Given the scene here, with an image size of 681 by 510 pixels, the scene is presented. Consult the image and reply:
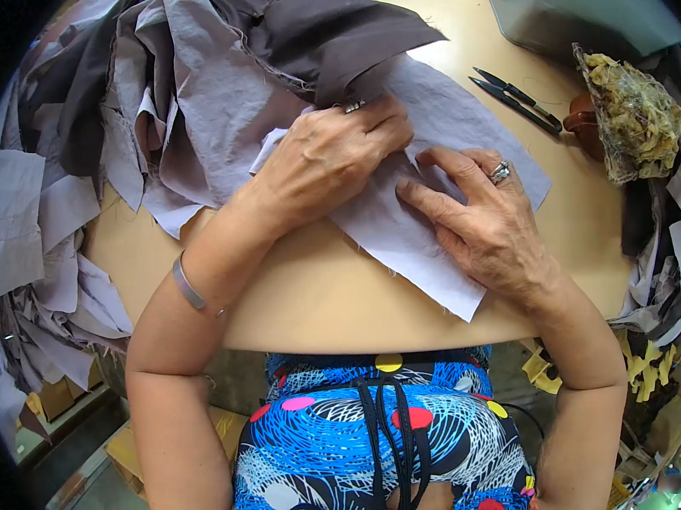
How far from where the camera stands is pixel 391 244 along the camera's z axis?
0.194 meters

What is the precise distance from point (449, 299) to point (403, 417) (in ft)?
0.303

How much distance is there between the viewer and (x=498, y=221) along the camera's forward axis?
140 mm

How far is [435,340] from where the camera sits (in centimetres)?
20.3

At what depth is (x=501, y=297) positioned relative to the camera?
0.190 m

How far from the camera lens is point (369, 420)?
15.4 cm

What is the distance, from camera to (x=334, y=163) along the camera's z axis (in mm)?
141

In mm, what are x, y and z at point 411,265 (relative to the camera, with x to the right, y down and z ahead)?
(53, 8, 188)

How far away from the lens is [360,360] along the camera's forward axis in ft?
0.796

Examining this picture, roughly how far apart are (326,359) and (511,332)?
0.184m

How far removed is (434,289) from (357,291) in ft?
0.195

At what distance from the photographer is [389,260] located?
0.188m

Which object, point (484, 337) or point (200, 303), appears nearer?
point (200, 303)

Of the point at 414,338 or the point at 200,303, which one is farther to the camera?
the point at 414,338

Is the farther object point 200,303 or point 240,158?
point 240,158

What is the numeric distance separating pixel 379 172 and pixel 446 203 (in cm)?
5.8

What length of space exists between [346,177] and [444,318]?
0.456 feet

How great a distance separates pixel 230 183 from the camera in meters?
0.195

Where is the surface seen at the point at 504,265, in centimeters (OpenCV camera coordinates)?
(10.7, 0.6, 14.7)

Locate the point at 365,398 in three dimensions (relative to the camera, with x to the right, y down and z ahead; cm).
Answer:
(1.7, 10.6, 17.3)

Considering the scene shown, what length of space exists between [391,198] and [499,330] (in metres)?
0.150
